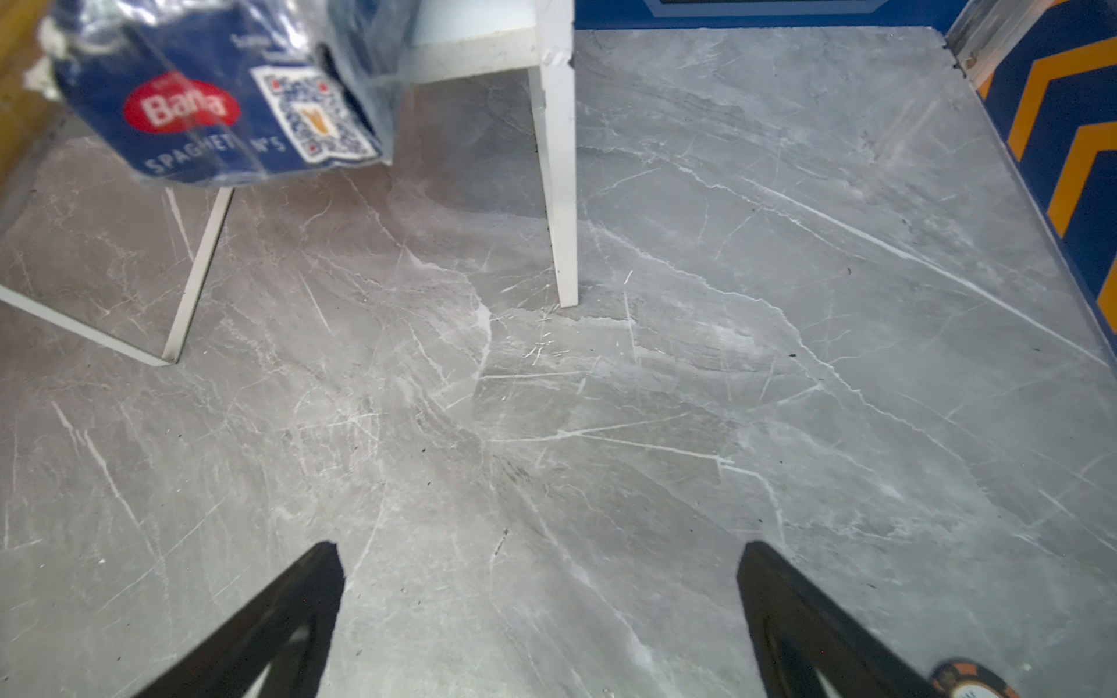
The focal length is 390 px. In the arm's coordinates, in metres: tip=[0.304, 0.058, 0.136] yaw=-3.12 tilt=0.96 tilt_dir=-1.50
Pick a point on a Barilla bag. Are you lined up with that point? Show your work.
Barilla bag: pixel (210, 103)
Spot straight below the gripper: (566, 565)
Gap right in the image ≈ -0.070 m
Gap up in the image ≈ 0.083 m
Image right, in the arm's axes = (cos(yaw), sin(yaw)) = (cos(-3.12), sin(-3.12)) = (-1.000, -0.022)
Image up, in the arm's axes = (-sin(yaw), cos(yaw)) = (0.022, -1.000)
Move = gap right × image right + gap up × image up = -0.070 × (-1.000, -0.022) + 0.083 × (0.022, -1.000) = (0.072, -0.081) m
Target = tip + move = (0.304, 0.058) + (0.072, -0.081) = (0.376, -0.023) m
Distance to move = √(0.072² + (-0.081)²) = 0.108 m
Lined up (within 0.02 m)? 0.108 ≥ 0.02, so no
